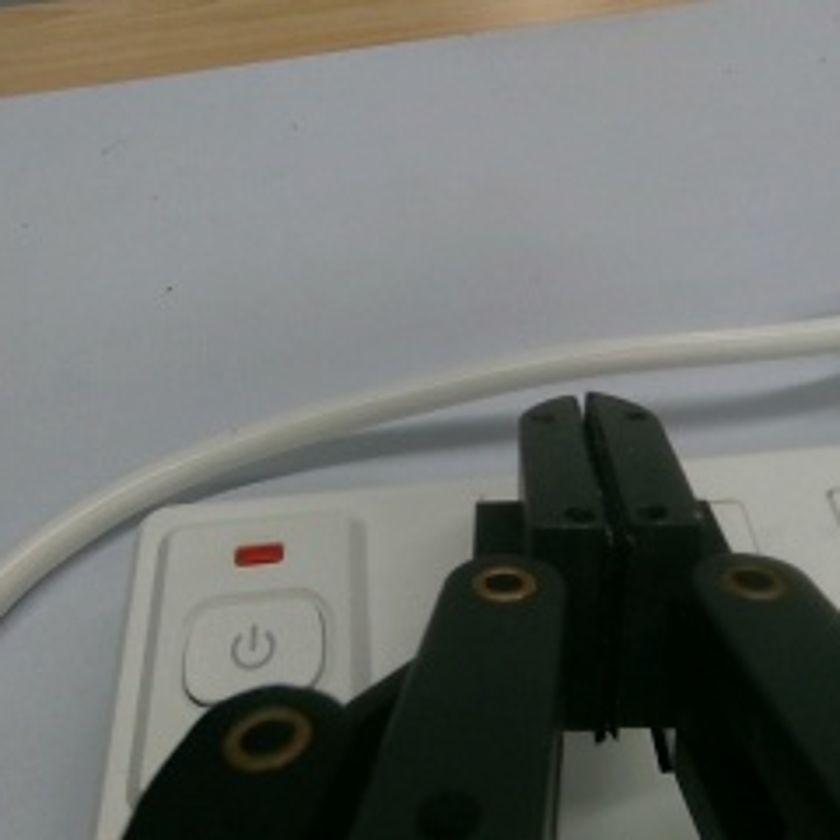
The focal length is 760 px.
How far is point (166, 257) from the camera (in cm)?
17.8
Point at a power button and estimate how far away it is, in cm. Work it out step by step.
Location: (253, 645)
Edges: (187, 655), (322, 641)
Size in the image = sqrt((322 - 187)**2 + (655 - 641)**2) = 136 px
Actual size ~ 1.8 cm
Depth = focal length * actual size / size in the image = 760 * 1.8 / 136 = 10.1 cm
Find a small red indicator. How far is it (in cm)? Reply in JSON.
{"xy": [253, 554], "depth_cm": 10.9}
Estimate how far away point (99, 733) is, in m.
0.118
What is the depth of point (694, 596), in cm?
7.1
